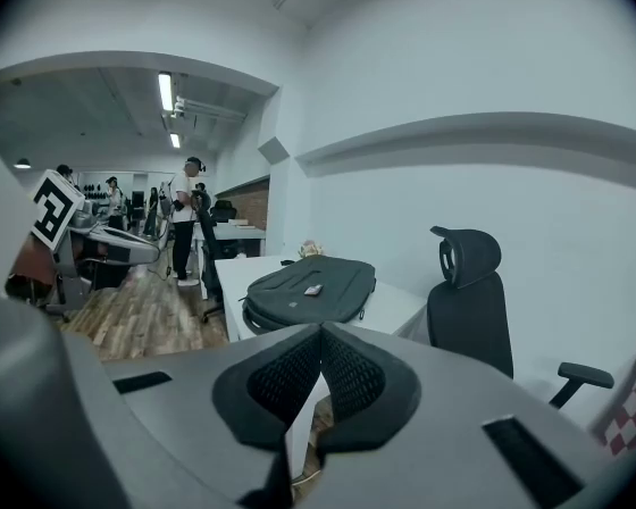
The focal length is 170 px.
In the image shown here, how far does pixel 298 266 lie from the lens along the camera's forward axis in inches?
26.64

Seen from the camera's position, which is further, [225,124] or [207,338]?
[225,124]

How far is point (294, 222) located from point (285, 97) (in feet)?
3.464

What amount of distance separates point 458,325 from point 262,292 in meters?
0.483

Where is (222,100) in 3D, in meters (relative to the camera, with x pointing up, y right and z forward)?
(2.802, -1.837, 2.232)

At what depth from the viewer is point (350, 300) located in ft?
1.452

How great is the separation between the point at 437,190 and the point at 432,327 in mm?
652

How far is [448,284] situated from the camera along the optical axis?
0.340 meters

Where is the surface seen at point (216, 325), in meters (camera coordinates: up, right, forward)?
(-0.634, -0.889, 1.353)

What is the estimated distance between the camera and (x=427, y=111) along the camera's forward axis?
0.480m

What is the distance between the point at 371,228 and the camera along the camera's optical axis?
95.3 centimetres

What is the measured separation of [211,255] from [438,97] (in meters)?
1.644

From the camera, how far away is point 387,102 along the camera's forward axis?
0.599 m

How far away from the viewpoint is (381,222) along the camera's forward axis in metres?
0.899

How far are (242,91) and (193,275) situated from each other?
302.3 cm

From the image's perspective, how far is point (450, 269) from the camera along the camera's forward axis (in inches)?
17.45

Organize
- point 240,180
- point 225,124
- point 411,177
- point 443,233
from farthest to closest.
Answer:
1. point 225,124
2. point 240,180
3. point 411,177
4. point 443,233

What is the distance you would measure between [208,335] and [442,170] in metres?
1.882

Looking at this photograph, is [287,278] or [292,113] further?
[292,113]

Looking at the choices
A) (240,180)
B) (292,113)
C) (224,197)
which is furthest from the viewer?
(224,197)

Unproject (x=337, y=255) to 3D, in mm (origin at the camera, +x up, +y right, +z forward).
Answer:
(-5, 139, 1191)

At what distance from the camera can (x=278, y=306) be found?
413 mm

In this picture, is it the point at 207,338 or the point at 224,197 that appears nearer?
the point at 207,338
